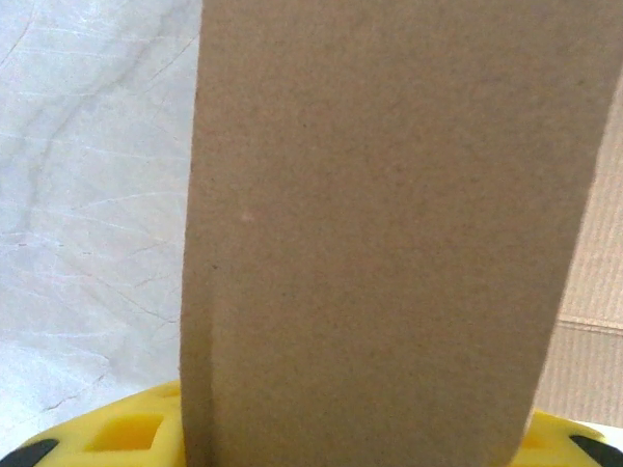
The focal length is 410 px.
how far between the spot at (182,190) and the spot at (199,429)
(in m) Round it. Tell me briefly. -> The distance of the spot at (182,190) from the spot at (199,429) is about 0.17 metres.
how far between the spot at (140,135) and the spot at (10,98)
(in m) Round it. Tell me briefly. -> The distance of the spot at (140,135) from the spot at (10,98) is about 0.07 metres.
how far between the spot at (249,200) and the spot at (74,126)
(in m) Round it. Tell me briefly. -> The distance of the spot at (249,200) from the spot at (74,126) is about 0.21 metres.
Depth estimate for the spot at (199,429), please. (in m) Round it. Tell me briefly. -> In this image, the depth of the spot at (199,429) is roughly 0.06 metres.
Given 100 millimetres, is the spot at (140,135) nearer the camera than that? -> Nope
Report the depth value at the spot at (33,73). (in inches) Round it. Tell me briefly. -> The spot at (33,73) is at a depth of 8 inches.
